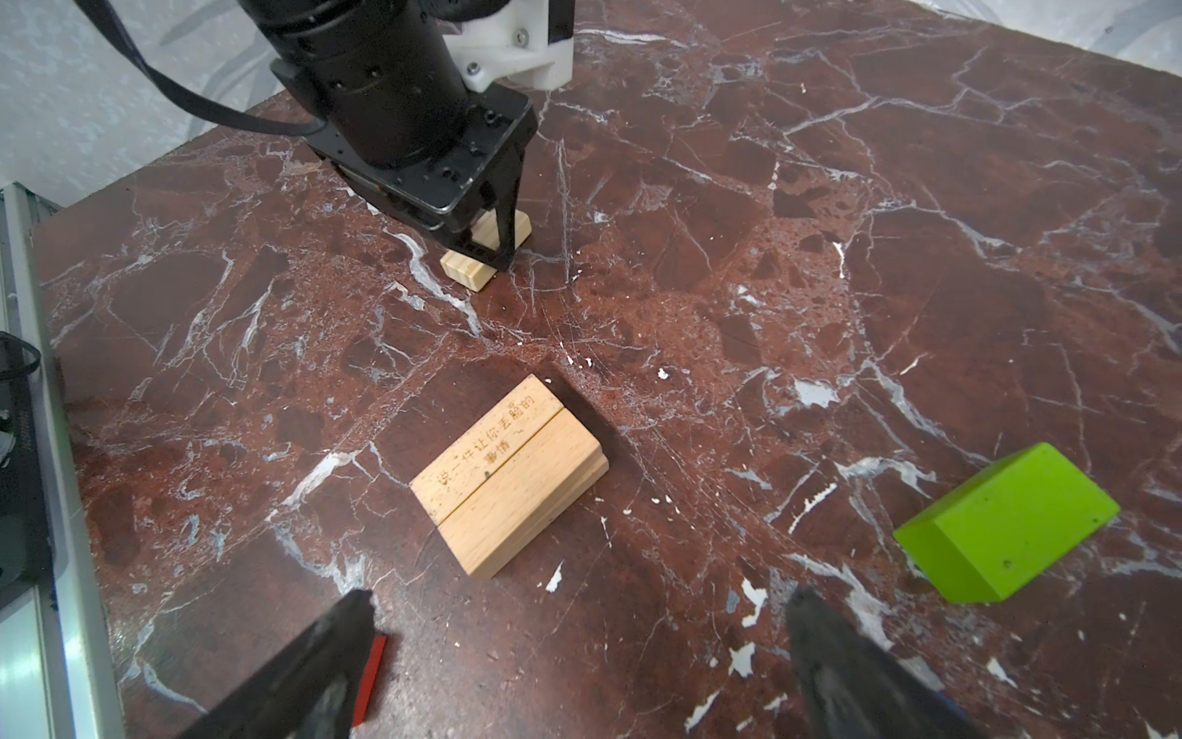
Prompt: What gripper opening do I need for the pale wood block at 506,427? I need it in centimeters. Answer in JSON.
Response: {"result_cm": 2.4}

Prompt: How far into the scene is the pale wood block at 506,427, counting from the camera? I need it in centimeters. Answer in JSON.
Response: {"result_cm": 19.8}

